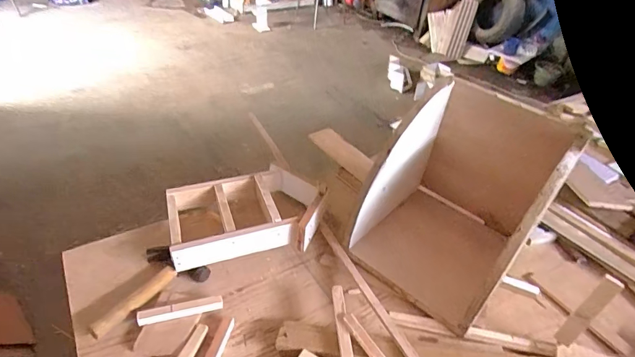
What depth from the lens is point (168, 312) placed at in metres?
0.701

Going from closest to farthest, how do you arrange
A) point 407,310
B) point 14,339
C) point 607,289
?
point 607,289 < point 407,310 < point 14,339

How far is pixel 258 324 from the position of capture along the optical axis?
72.8cm

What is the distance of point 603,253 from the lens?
0.916m

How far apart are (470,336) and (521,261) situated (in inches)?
11.42

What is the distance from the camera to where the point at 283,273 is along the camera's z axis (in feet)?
2.717

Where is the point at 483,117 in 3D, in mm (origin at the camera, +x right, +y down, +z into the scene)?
(363, -133, 890)

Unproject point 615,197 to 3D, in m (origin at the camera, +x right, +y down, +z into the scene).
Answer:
(0.863, 0.056, 1.179)

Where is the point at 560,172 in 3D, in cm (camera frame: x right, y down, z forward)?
(39.9, -1.0, 66.9)

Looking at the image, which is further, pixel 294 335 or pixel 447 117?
pixel 447 117

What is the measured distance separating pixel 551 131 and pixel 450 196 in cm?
28.4

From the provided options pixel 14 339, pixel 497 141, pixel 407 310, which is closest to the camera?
pixel 407 310

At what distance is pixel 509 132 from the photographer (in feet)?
2.904

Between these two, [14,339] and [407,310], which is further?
[14,339]

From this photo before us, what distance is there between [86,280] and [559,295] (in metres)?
0.977

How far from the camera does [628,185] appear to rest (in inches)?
46.34

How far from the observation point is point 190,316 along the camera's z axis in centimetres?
71.0

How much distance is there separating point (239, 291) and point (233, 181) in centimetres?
27.2

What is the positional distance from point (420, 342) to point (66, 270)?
0.688m

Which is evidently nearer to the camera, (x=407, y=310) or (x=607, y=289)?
(x=607, y=289)

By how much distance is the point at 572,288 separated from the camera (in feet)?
2.914

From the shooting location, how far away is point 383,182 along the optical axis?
2.646 feet

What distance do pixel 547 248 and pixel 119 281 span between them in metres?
0.937
